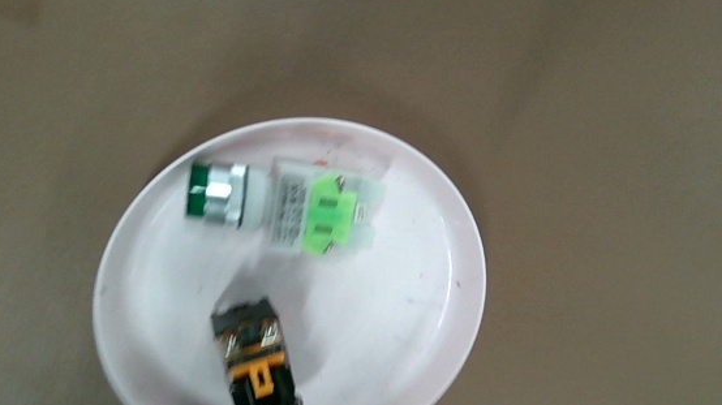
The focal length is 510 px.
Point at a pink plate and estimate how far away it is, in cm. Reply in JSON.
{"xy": [420, 315], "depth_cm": 27.9}
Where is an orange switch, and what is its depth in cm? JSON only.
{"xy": [259, 373], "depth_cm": 22.5}
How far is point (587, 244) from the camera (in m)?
0.295
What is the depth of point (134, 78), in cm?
20.5
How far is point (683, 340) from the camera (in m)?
0.346
